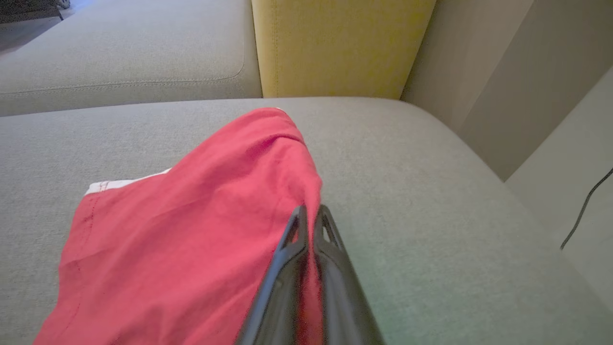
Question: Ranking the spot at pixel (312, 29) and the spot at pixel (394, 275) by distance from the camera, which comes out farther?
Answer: The spot at pixel (312, 29).

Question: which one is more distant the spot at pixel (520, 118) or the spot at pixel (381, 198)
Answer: The spot at pixel (520, 118).

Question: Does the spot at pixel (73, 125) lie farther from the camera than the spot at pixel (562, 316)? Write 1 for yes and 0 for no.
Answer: 1

